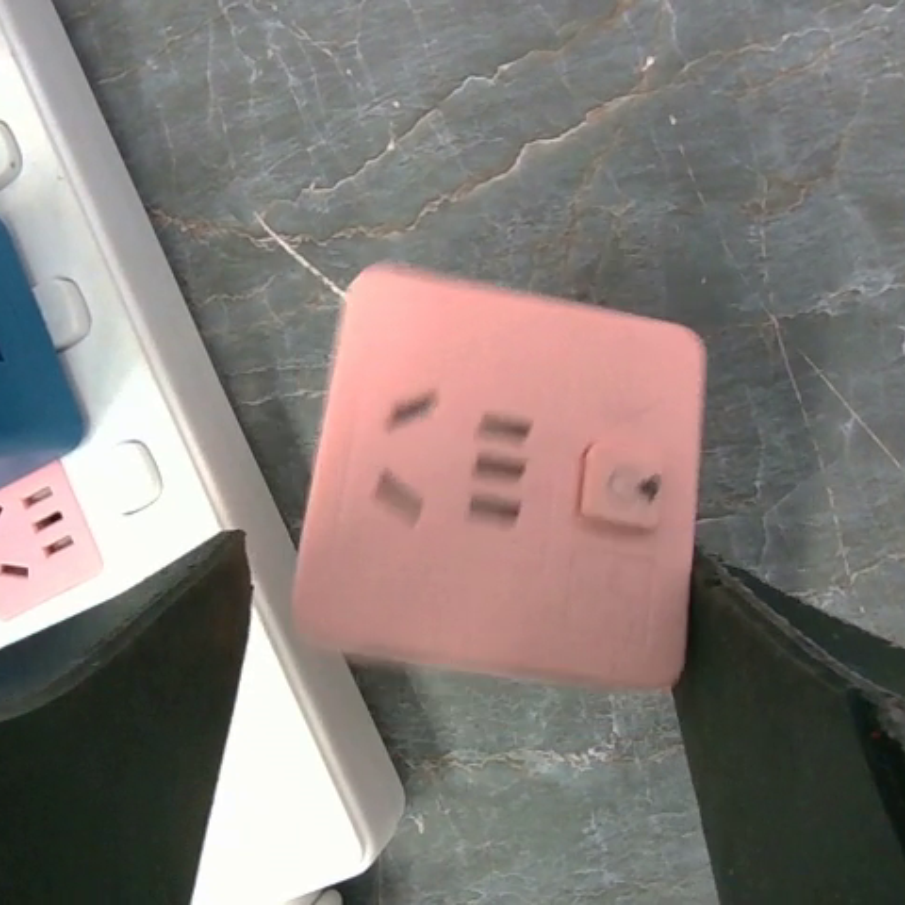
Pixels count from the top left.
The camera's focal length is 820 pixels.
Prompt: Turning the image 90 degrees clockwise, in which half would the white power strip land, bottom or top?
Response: top

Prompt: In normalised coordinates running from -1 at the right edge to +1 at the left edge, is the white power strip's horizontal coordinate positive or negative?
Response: positive

